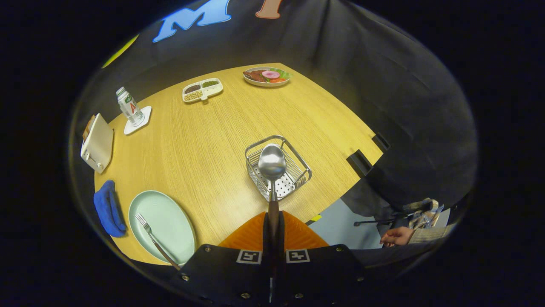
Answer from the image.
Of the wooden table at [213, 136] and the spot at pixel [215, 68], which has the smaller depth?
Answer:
The wooden table at [213, 136].
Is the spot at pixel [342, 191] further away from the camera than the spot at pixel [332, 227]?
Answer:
No.
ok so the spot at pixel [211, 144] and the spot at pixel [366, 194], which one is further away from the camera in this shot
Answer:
The spot at pixel [366, 194].
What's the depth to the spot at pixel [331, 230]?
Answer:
35.0 inches.
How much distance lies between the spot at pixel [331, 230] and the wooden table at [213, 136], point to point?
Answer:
44.2 inches.
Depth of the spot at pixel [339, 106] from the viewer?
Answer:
19.4 inches.
